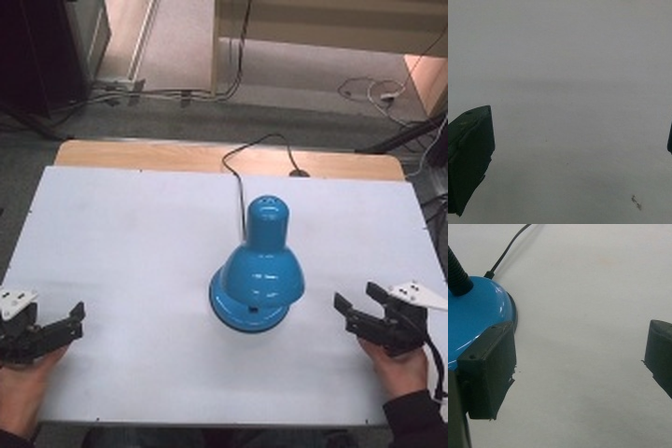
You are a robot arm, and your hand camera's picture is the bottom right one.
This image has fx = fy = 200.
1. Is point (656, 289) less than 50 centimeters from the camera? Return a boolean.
True
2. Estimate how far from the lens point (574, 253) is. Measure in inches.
11.2 inches.
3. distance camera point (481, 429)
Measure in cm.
14.9 centimeters.
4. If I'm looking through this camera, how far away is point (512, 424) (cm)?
14.7 centimeters.
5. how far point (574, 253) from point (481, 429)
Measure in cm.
24.1 centimeters.
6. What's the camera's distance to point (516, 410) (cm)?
15.3 centimeters.
